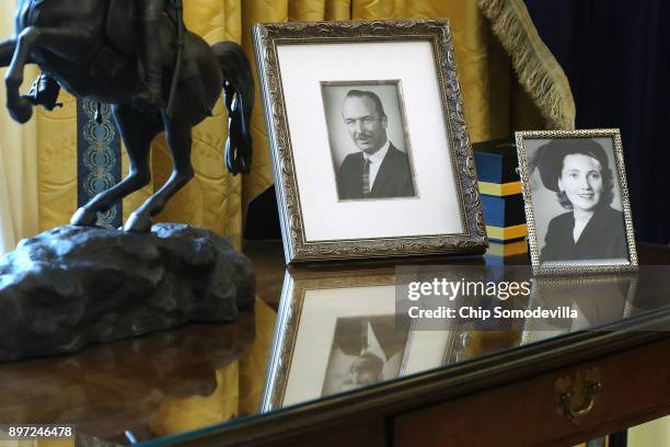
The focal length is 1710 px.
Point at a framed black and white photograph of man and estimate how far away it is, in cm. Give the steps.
Pixel: (368, 140)
Endpoints: (318, 22), (416, 254)
Size in pixels = sqrt((416 - 318)^2 + (254 - 22)^2) = 252 px
Actual size: about 36.3 cm
Depth = focal length * actual size / size in pixels = 1710 * 36.3 / 252 = 246.3 cm
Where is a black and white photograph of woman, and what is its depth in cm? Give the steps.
Pixel: (578, 202)
Endpoints: (564, 138), (591, 262)
Size in pixels = sqrt((591 - 564)^2 + (262 - 138)^2) = 127 px
Actual size: about 17.8 cm
Depth = focal length * actual size / size in pixels = 1710 * 17.8 / 127 = 239.7 cm
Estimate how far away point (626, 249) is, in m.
2.415
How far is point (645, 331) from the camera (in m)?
2.231
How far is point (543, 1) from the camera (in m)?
2.983
